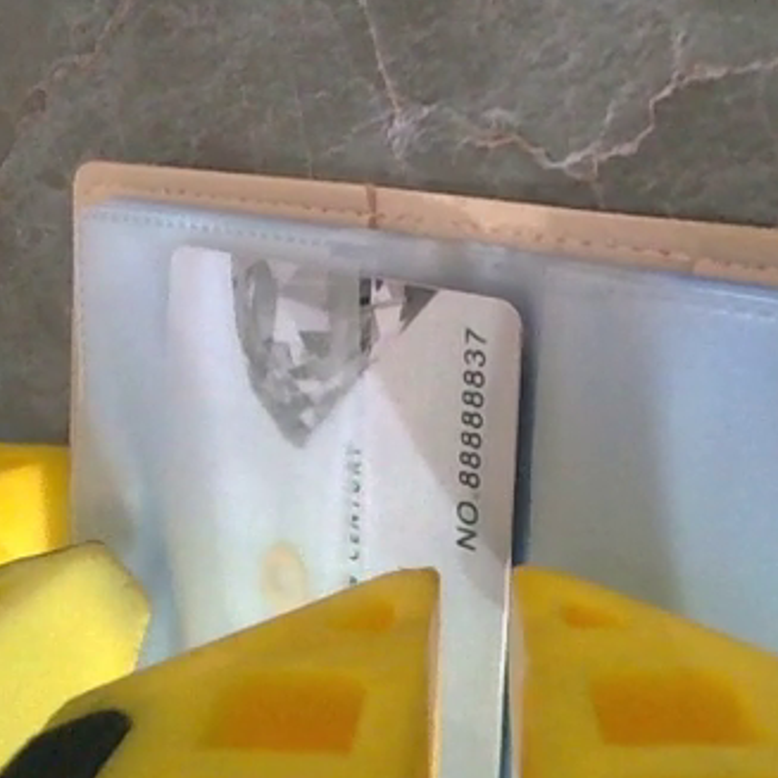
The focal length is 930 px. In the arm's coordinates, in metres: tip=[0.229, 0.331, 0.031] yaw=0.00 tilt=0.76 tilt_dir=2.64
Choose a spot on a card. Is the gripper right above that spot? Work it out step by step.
Card: at (341, 400)
Where the gripper would land: (505, 597)
Offset right in the picture: about -0.023 m
Offset up in the picture: about 0.018 m
Picture right, in the arm's axes = (cos(yaw), sin(yaw)) = (cos(0.00), sin(0.00)) = (1.000, 0.000)
Picture up, in the arm's axes = (-sin(yaw), cos(yaw)) = (0.000, 1.000)
Move = offset right * picture right + offset up * picture up = -0.023 * (1.000, 0.000) + 0.018 * (0.000, 1.000) = (-0.023, 0.018) m
Goal = tip + move = (0.229, 0.331) + (-0.023, 0.018) = (0.206, 0.349) m
Length of the move = sqrt((-0.023)^2 + 0.018^2) = 0.029 m
Lined up (within 0.02 m)? 0.029 >= 0.02, so no
